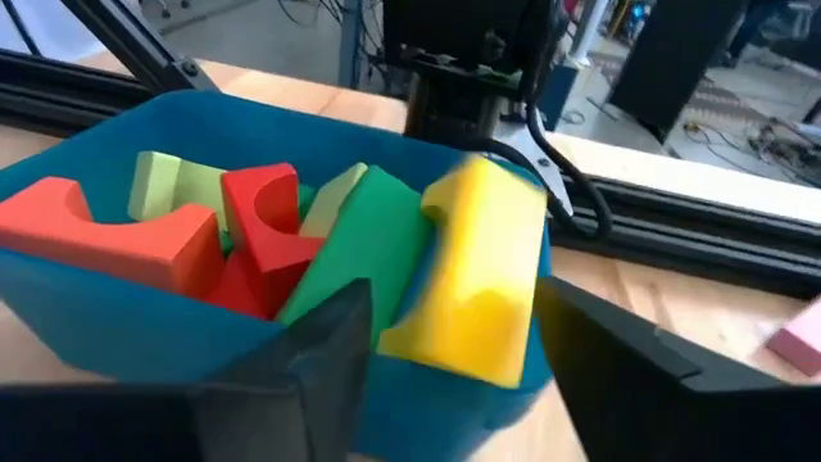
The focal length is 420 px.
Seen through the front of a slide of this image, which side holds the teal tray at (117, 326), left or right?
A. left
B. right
A
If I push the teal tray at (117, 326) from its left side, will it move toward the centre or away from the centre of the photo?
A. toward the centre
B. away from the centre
A
